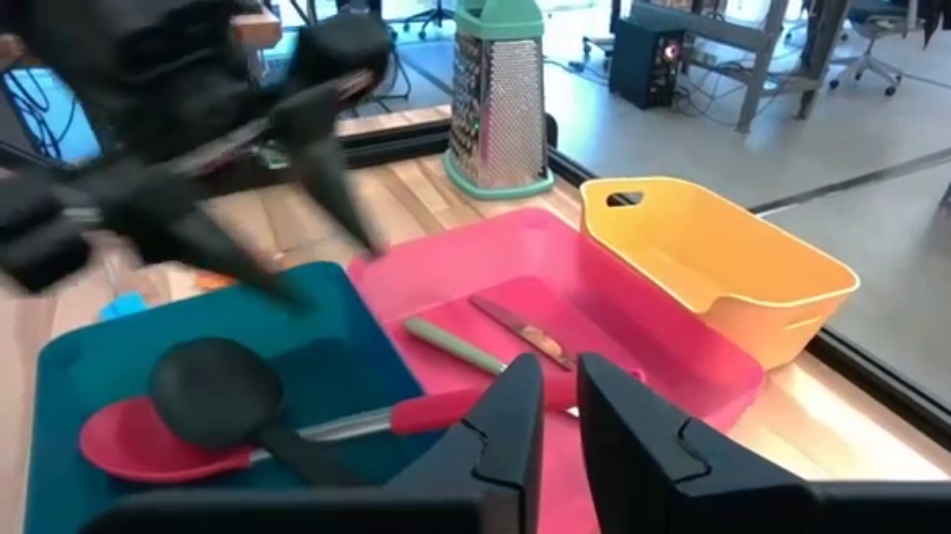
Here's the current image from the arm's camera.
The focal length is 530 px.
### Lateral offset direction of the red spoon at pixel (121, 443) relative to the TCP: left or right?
Left, no doubt.

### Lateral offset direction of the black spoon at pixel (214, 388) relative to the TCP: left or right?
Left, no doubt.

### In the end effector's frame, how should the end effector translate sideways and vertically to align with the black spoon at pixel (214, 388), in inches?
Move 7.8 inches left and 4.6 inches down.

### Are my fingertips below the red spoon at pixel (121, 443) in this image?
No.

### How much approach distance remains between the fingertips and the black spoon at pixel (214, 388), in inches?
Around 7.4 inches to go.

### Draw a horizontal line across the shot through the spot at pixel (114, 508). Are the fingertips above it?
Yes.

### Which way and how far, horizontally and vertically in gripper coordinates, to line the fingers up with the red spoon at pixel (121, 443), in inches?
Shift 9.7 inches left and 5.5 inches down.

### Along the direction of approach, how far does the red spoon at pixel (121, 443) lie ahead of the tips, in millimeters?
It's 161 millimeters.

